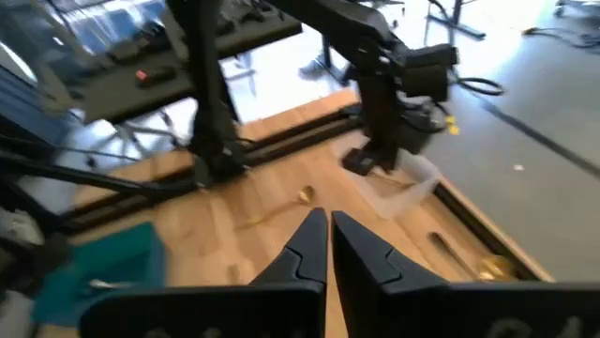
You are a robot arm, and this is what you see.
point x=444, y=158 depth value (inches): 70.8
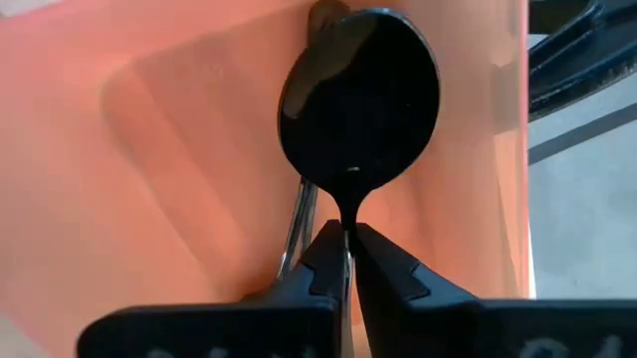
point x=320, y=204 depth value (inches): 6.0
